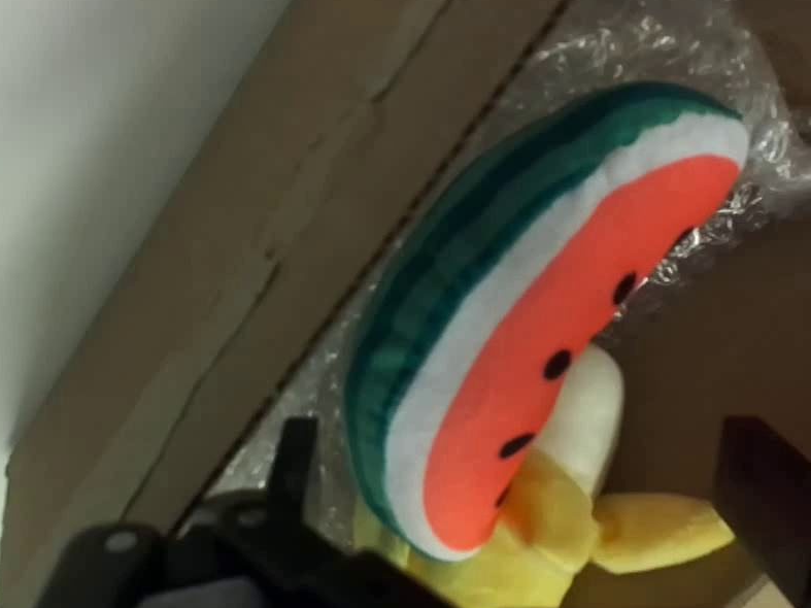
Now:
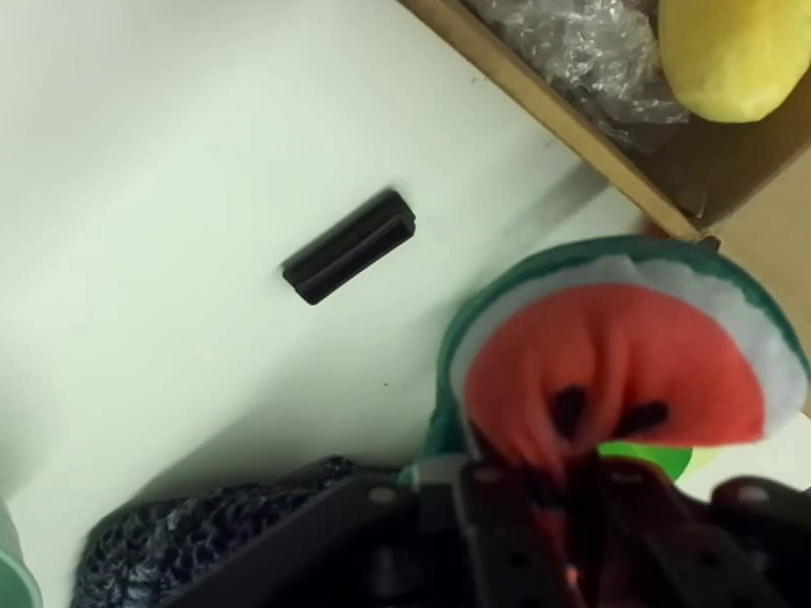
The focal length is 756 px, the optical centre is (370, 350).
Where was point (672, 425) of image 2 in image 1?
moved
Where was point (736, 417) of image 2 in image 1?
moved
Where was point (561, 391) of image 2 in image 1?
moved
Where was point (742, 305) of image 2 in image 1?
moved
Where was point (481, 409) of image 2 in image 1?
moved
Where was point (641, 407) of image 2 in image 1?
moved
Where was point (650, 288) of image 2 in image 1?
moved
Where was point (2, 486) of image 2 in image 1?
out of view
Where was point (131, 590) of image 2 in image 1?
out of view
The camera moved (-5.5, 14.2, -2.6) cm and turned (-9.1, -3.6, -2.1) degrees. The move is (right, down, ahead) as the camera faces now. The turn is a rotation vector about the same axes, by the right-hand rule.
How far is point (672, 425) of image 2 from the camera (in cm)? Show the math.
Match in image 1: it moved, so can't triangulate
Estimated depth: about 14.1 cm
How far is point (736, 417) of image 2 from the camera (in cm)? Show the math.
Match in image 1: it moved, so can't triangulate
Estimated depth: about 13.9 cm
